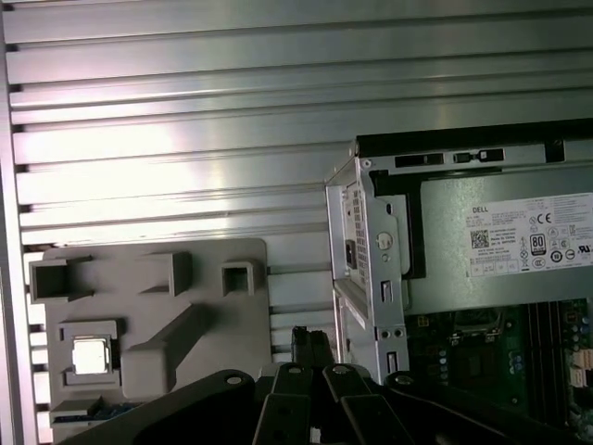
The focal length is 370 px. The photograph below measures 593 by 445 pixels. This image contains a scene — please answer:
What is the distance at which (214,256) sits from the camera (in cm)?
36.1

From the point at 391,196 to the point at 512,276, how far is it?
0.089m

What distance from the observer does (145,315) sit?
0.358 m

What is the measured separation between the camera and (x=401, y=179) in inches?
7.81

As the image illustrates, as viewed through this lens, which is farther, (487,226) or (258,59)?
(258,59)

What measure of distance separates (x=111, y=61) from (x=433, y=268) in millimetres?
356

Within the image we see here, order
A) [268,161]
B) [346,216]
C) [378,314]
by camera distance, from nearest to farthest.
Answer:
1. [378,314]
2. [346,216]
3. [268,161]

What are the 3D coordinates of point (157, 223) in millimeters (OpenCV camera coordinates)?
(-137, -6, 365)

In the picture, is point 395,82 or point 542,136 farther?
point 395,82

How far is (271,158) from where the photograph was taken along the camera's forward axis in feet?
1.197

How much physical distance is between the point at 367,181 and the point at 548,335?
289mm

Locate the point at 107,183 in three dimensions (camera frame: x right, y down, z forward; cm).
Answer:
(-18.7, -4.6, 36.3)

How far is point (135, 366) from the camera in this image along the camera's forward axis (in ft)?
0.720

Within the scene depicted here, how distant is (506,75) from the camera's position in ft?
1.192

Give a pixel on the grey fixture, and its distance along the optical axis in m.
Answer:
[232,344], 0.362 m

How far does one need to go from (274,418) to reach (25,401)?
407 millimetres

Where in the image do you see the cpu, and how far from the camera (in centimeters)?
(91, 355), 34.5 centimeters

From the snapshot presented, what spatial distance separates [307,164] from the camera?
1.198ft

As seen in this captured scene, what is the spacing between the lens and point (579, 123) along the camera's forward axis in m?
0.200
